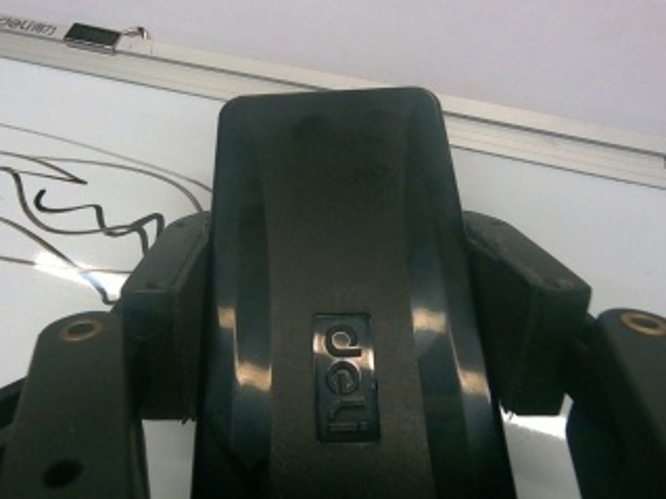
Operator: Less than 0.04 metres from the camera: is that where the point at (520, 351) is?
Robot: no
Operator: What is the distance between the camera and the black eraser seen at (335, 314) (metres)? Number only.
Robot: 0.08
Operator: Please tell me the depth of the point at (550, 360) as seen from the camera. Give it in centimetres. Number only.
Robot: 7
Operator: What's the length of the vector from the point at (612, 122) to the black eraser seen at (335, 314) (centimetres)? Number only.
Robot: 13
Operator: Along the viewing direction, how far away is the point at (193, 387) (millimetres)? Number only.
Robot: 73
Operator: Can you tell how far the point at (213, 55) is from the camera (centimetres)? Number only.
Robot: 15
